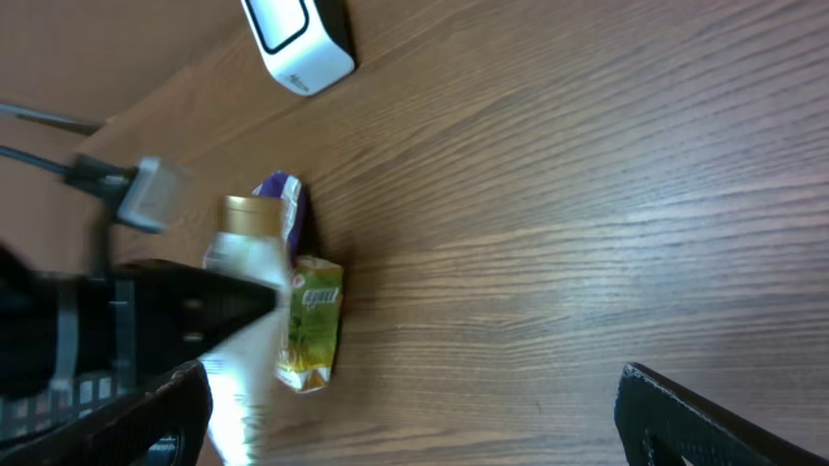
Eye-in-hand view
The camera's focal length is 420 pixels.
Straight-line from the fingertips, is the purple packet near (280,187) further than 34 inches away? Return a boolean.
False

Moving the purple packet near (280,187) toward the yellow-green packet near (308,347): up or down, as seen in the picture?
down

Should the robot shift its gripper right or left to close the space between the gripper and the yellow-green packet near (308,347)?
left

